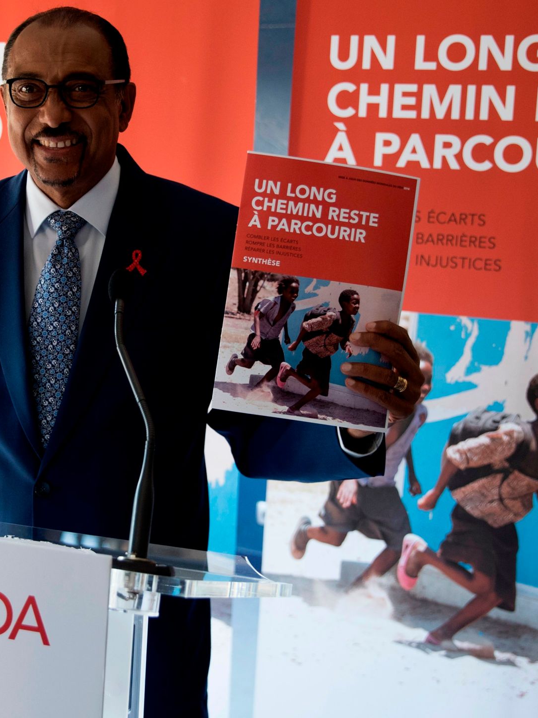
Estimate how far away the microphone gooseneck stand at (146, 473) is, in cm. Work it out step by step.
Edges: (111, 275), (146, 574)
Actual span ≈ 29.0 cm
Span in pixels = √((146 - 111)² + (574 - 275)²) = 301 px
Focal length ≈ 930 px
Distance = focal length · actual span / span in pixels = 930 · 29.0 / 301 = 89.6 cm
